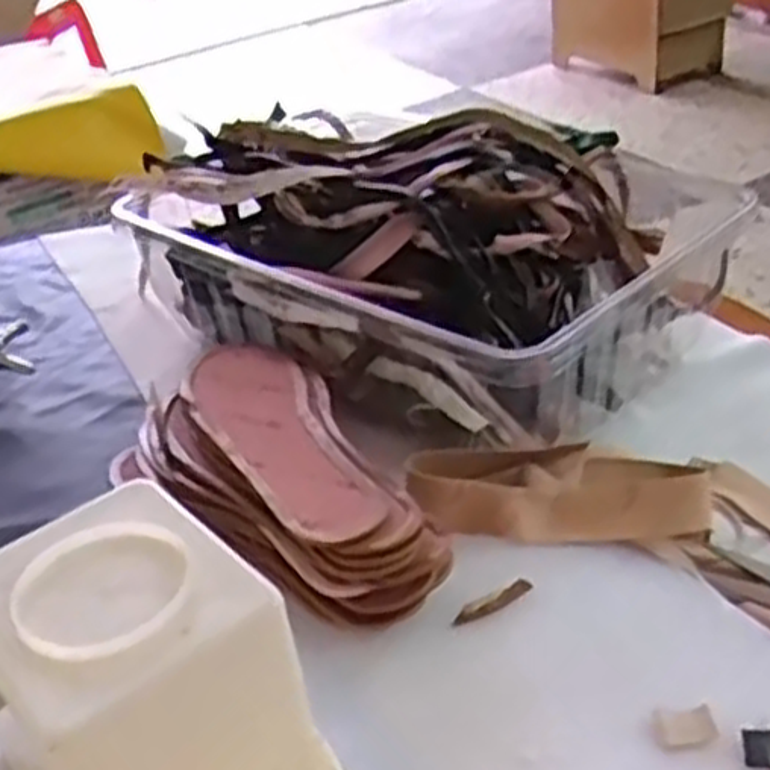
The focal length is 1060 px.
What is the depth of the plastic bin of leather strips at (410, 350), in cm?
74.8
